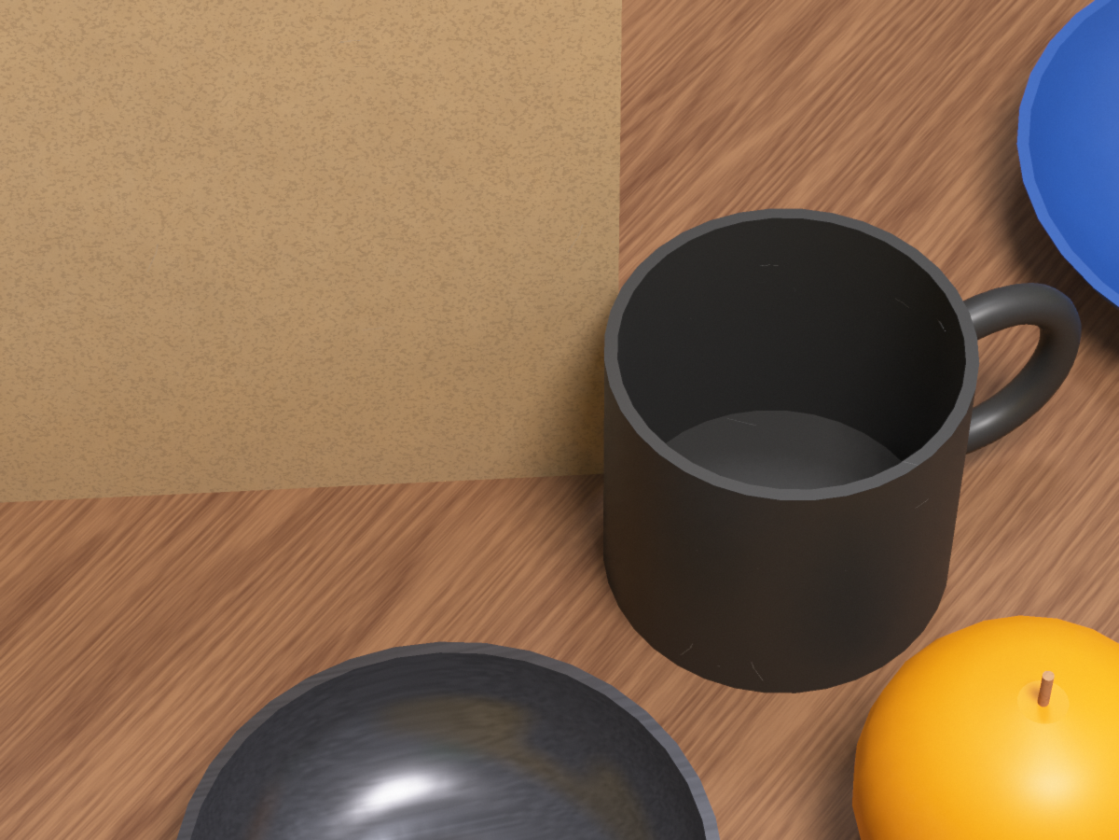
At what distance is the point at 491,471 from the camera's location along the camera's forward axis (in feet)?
2.738

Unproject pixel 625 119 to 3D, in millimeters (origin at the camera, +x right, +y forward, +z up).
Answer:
(18, 912, 82)

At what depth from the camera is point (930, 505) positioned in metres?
0.761

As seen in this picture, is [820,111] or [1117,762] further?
[820,111]

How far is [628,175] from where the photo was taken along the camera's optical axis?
899mm

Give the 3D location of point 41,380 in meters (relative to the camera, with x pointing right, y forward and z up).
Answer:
(-0.124, 0.796, 0.009)

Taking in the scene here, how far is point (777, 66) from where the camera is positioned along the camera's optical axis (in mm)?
923

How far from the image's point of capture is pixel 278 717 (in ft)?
2.488

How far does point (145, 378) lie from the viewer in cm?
79.8

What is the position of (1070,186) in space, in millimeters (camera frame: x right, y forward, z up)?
(134, 875, 61)

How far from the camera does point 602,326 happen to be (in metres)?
0.791

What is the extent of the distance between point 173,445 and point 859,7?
0.809 ft

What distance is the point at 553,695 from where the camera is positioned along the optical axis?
2.520 ft

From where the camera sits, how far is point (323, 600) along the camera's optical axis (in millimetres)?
815

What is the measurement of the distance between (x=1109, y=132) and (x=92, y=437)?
0.933 feet

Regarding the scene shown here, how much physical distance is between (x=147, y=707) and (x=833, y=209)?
9.14 inches

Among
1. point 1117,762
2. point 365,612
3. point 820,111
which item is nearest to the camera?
point 1117,762

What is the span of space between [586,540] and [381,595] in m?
0.053

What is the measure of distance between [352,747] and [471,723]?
0.028 meters

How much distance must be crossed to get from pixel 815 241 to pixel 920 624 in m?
0.096

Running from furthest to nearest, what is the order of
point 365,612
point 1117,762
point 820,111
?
point 820,111, point 365,612, point 1117,762

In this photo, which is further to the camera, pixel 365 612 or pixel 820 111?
pixel 820 111

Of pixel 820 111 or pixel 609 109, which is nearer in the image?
pixel 609 109
